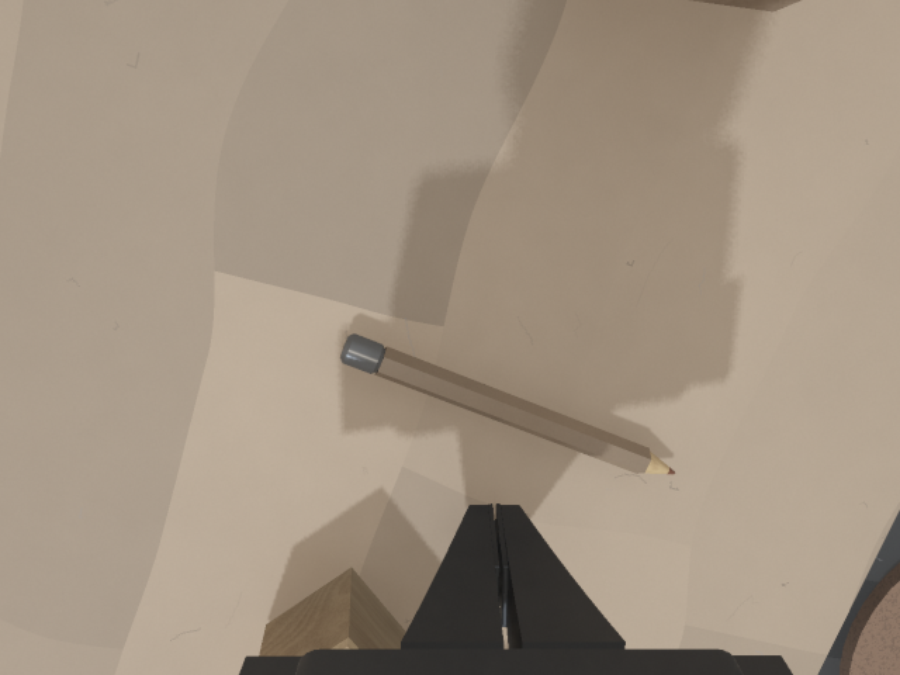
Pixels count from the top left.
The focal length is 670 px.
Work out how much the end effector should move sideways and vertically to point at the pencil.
Right by 0.0 cm, up by 3.4 cm.
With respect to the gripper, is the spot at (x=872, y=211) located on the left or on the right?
Right.
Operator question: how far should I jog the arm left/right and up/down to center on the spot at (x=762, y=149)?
Right by 6.3 cm, up by 9.3 cm.
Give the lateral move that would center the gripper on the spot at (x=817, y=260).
Right by 8.1 cm.
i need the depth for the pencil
15.9 cm.
